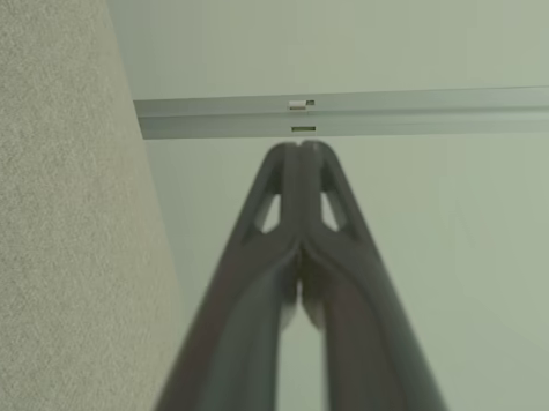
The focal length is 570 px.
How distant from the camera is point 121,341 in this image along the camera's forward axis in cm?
40.8

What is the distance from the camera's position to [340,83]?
760mm

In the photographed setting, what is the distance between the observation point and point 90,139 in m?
0.350

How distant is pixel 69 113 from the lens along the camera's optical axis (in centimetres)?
32.3

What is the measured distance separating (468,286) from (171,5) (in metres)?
0.678

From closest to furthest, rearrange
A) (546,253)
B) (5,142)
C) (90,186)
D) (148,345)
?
(5,142)
(90,186)
(148,345)
(546,253)

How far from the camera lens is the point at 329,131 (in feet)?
2.649

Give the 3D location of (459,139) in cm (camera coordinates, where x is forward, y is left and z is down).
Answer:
(80.7, -26.8, -9.7)

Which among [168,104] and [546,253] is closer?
[168,104]

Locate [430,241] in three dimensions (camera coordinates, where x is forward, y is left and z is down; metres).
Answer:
(0.935, -0.255, 0.056)

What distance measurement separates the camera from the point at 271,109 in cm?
79.4

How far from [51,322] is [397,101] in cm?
58.5

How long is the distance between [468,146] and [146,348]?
1.818ft

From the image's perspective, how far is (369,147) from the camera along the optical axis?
2.713ft

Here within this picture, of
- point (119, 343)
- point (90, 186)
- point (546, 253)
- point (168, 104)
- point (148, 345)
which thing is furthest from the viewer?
point (546, 253)

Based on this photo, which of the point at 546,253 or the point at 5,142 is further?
the point at 546,253

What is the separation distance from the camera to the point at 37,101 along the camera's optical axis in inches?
11.21

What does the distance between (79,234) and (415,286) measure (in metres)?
0.766

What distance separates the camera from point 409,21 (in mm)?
695

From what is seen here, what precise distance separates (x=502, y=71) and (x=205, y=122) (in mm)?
416

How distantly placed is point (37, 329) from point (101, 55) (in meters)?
0.182

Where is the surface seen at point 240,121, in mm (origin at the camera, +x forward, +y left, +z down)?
(812, 47, -123)

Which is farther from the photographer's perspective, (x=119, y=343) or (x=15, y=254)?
(x=119, y=343)
